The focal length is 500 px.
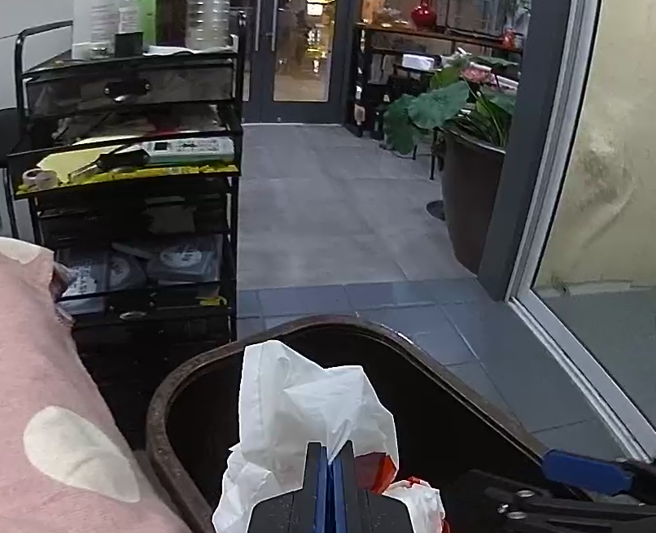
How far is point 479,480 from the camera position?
0.217 metres

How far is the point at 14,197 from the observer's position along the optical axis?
1.885 feet

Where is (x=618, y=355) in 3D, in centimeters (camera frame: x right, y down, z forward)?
(89.4, 24.9, 133.9)

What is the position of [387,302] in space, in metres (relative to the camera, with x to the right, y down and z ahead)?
(0.199, 0.119, 1.677)

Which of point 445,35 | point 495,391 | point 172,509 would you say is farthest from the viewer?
point 445,35

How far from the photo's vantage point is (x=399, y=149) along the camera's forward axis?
2.140 metres

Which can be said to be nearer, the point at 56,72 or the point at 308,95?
the point at 56,72

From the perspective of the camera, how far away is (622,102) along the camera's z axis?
1.363 metres

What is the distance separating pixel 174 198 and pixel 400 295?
1075mm

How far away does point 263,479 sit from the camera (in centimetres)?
12.6

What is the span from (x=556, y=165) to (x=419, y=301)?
64.8 centimetres

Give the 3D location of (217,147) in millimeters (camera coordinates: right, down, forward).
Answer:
(-152, -168, 674)

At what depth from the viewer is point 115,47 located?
26.41 inches

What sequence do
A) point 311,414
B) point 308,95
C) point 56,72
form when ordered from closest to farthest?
point 311,414
point 56,72
point 308,95

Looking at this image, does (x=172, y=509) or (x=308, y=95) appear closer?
(x=172, y=509)

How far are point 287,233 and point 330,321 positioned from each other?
197.4cm

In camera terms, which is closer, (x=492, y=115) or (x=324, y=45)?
(x=492, y=115)

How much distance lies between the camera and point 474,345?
147.0 centimetres

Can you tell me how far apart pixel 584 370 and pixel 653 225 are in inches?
30.24

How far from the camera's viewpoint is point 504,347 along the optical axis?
4.840 feet

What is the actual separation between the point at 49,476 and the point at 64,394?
0.074 meters

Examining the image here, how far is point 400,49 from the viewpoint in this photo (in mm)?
3938

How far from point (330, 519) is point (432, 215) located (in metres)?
2.677
